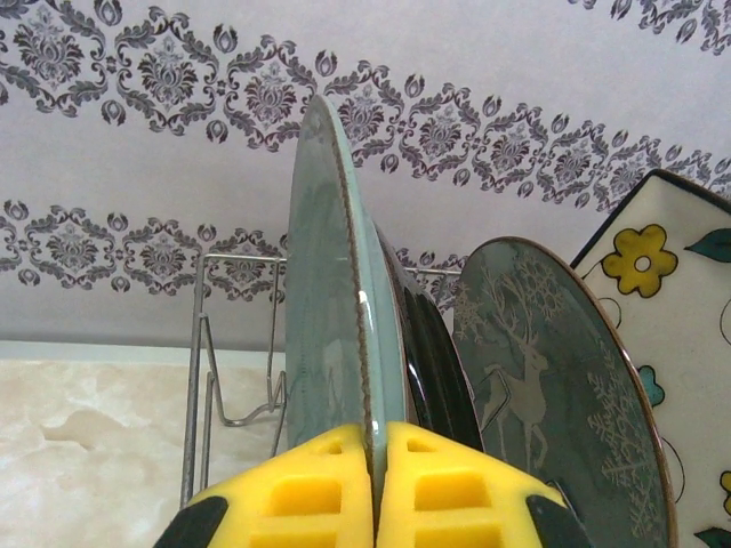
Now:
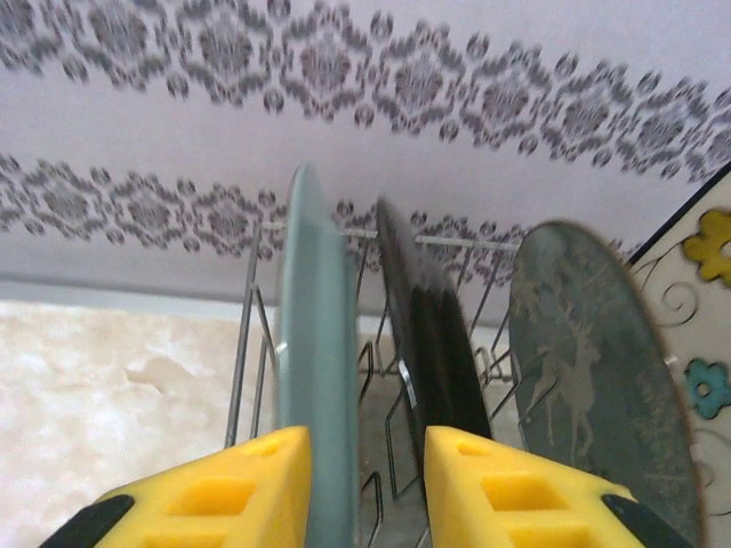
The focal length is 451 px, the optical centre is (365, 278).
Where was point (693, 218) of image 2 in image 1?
[610, 238]
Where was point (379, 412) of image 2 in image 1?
hidden
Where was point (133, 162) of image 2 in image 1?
[56, 194]
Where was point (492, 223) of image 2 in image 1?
[431, 252]
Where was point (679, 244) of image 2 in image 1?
[599, 263]
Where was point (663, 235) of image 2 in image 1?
[585, 255]
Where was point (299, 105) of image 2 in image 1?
[243, 136]
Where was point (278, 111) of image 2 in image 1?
[221, 141]
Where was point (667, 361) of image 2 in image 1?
[622, 352]
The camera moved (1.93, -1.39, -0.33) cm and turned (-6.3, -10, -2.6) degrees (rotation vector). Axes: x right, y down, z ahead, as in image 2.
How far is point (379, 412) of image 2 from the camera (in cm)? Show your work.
Match in image 1: hidden, so can't triangulate
Estimated depth ≈ 34.6 cm
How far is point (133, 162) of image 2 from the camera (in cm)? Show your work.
Match in image 1: (56, 194)
Lens distortion: small
Without the rotation = (56, 194) rotated by (6.3, 10, 2.6) degrees = (159, 141)
Shift in x = 159 − 133 = 26 px
Pixels from centre = 159 − 365 = -206 px
Depth = (focal length × move right − pixels from centre × move ahead) / shift = (451 × 1.93 − (-206) × (-0.33)) / 26 = (870.43 − 67.98) / 26 = 802.45 / 26 = 30.9 cm
